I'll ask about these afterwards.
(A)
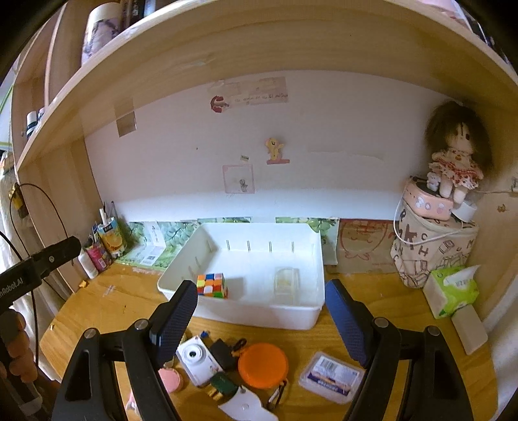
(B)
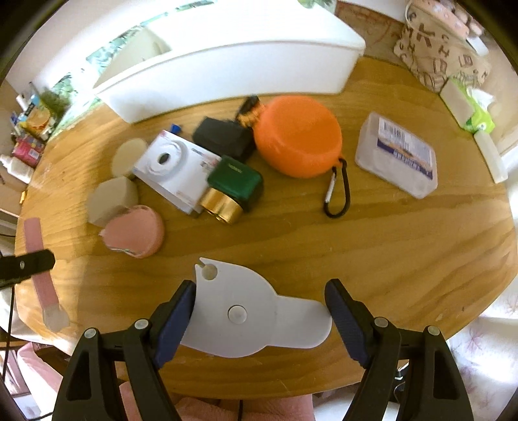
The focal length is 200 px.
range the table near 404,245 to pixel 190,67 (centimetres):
25.3
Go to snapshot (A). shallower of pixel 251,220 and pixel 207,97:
pixel 207,97
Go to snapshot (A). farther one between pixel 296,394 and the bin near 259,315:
bin near 259,315
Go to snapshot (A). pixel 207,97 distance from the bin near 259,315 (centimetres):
45.6
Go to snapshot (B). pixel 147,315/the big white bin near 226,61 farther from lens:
big white bin near 226,61
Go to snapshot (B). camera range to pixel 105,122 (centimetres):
17.6
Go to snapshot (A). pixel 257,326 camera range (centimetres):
34.6
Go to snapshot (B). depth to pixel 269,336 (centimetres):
9.6
